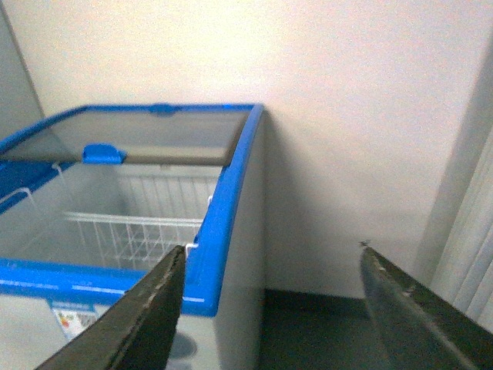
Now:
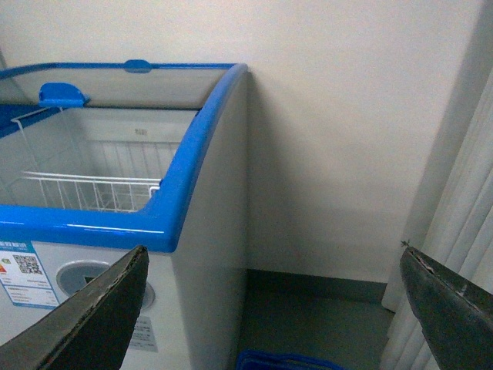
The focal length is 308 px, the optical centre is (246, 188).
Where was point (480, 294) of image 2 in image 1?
on the gripper
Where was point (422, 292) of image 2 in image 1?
on the gripper
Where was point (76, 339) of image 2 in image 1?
on the gripper
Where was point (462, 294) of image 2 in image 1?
on the gripper
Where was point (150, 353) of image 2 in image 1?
out of view
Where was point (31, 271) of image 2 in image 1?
hidden
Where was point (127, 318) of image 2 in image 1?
on the gripper
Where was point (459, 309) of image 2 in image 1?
on the gripper
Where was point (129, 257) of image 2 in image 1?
on the gripper
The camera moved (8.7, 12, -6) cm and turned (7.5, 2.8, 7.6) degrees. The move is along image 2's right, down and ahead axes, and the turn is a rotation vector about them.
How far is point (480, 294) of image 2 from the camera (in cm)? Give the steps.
In image 1: it moves with the camera, so can't triangulate
Depth by eye ≈ 7.5 cm
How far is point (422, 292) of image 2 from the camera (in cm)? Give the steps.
In image 1: it moves with the camera, so can't triangulate
Depth by eye ≈ 8.8 cm
